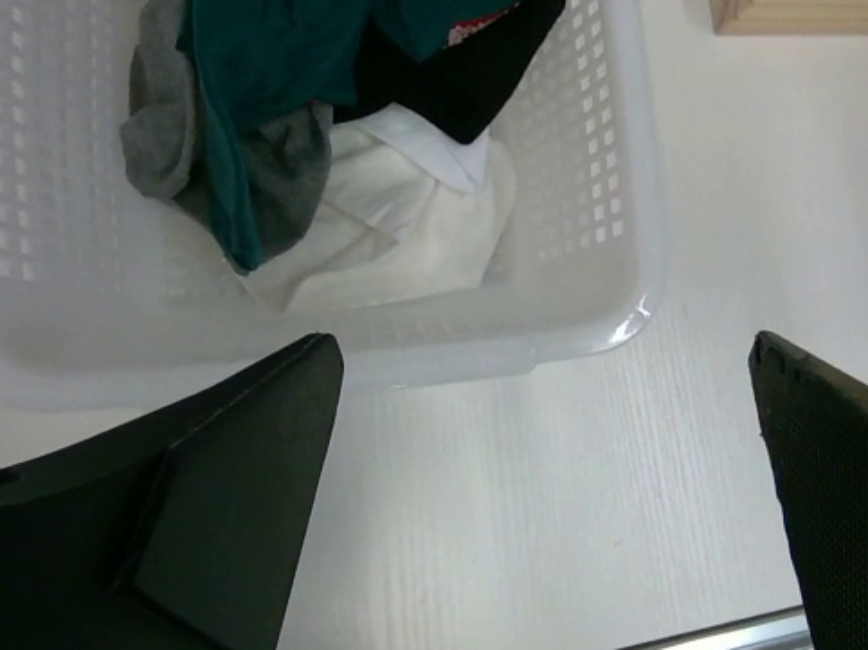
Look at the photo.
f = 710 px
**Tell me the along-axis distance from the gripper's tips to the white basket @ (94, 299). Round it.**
around 4 inches

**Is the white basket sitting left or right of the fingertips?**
left

